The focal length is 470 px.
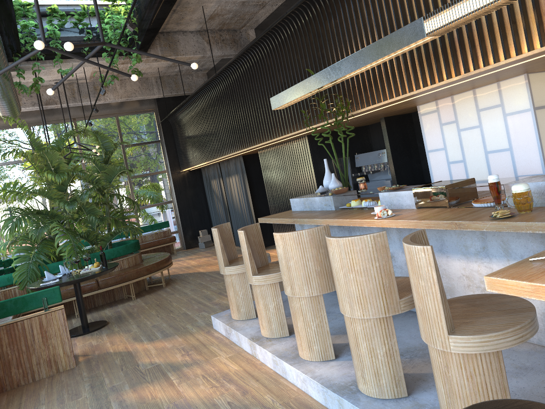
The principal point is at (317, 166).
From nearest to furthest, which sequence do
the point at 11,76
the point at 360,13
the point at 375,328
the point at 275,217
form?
the point at 375,328
the point at 360,13
the point at 275,217
the point at 11,76

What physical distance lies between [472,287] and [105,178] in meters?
7.13

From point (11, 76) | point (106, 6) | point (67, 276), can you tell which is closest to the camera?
point (67, 276)

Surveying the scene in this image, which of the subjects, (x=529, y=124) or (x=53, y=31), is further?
(x=53, y=31)

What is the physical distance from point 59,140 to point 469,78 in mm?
7664

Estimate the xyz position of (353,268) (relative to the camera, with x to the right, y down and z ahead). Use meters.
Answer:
(0.21, 0.59, 2.73)

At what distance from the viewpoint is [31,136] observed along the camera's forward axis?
7.96 m

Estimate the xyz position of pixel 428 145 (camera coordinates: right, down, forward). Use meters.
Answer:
(1.39, -0.26, 5.90)

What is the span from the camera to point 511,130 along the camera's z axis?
15.9 feet

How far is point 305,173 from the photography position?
768cm

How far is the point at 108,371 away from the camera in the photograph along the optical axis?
14.8 ft

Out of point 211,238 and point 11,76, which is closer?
point 11,76

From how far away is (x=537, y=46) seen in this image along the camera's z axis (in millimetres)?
3399

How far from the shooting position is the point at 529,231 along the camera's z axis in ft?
8.16

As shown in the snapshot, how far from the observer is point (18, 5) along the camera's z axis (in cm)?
684

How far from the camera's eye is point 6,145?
10.8 meters

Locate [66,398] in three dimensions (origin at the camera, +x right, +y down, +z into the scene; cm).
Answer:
(-217, 200, 409)

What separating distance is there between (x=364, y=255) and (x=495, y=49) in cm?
204

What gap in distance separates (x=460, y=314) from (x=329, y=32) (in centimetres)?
406

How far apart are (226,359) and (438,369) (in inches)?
101

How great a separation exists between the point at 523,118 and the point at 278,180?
16.0 feet

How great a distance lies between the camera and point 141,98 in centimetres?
1165

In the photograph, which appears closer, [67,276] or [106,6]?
[67,276]
